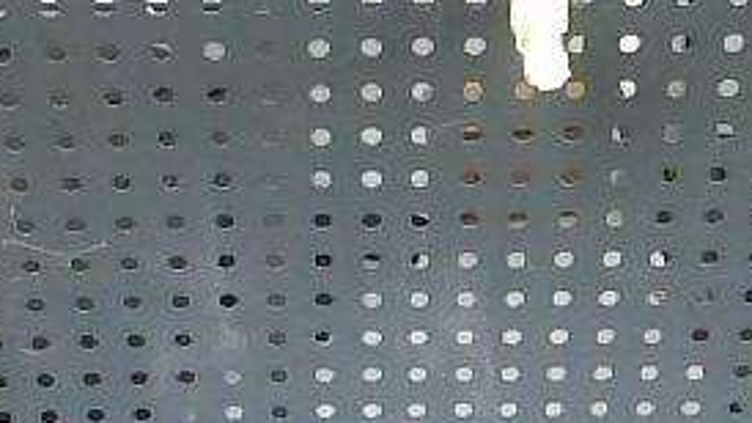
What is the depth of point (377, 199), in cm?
43.3
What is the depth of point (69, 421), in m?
0.470
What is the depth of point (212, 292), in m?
0.447
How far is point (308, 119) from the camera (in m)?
0.420
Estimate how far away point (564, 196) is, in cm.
43.2
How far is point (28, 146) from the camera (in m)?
0.419
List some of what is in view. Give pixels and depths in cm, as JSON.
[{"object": "black perforated pegboard panel", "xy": [144, 4], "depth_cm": 40.0}]
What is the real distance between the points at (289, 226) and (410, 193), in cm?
4.1
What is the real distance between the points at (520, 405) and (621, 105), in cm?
12.2
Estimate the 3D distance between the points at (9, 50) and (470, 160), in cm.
14.6
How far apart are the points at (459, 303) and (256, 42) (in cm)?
11.6
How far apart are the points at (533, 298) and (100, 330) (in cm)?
14.5
